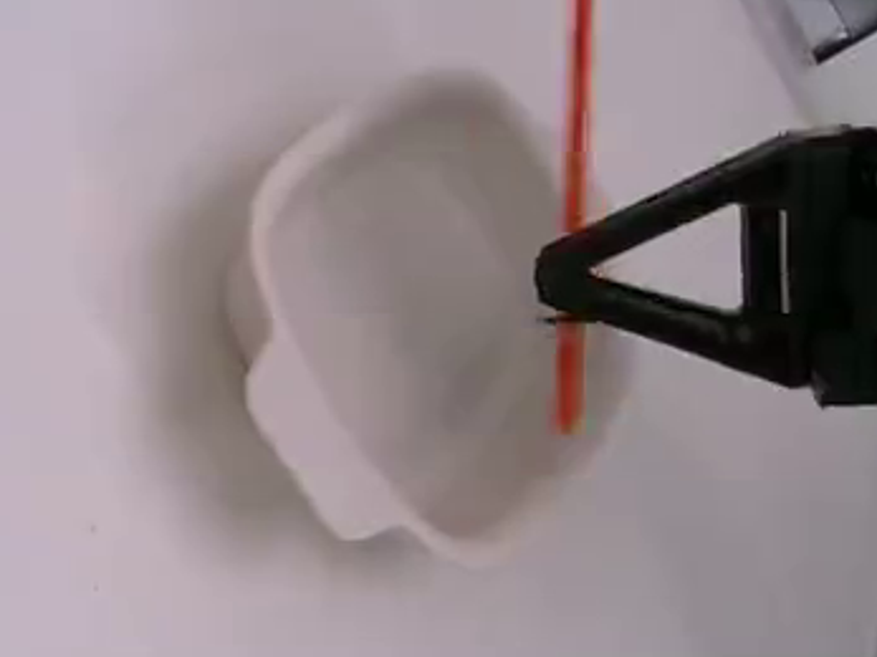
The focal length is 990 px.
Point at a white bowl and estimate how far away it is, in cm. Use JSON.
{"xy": [395, 332], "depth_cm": 36.4}
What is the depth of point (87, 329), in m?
0.276
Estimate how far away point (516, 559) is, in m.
0.377
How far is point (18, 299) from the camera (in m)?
0.264
